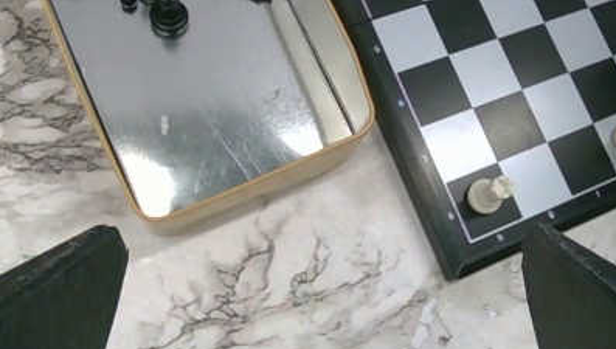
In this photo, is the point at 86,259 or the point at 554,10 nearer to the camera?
the point at 86,259

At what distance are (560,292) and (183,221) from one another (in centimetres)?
21.5

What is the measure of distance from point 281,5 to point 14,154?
0.153m

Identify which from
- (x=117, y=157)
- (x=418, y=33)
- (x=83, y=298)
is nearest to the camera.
(x=83, y=298)

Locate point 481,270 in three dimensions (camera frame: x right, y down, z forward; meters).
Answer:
(0.091, 0.050, 0.349)

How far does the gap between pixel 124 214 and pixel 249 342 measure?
3.36 inches

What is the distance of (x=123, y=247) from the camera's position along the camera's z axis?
0.504 feet

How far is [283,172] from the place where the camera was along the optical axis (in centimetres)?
30.3

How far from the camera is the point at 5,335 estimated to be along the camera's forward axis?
101mm

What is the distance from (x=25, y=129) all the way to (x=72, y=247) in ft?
0.741

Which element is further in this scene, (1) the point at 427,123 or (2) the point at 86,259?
(1) the point at 427,123

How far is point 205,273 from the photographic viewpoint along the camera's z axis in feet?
1.081

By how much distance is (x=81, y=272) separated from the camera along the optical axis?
12.8cm

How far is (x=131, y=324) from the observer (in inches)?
12.59

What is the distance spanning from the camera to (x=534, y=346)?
1.130 ft

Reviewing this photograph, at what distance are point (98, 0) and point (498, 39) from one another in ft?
0.700

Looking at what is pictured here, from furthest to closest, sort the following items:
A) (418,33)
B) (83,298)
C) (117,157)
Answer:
1. (418,33)
2. (117,157)
3. (83,298)

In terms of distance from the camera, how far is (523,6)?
1.211ft

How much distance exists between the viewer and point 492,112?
1.155 feet

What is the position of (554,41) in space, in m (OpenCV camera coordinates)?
(0.139, -0.075, 0.367)

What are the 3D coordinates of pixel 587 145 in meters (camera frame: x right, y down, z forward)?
(0.152, -0.016, 0.356)

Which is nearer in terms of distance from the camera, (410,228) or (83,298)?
(83,298)

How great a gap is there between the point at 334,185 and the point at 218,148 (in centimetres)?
6.2
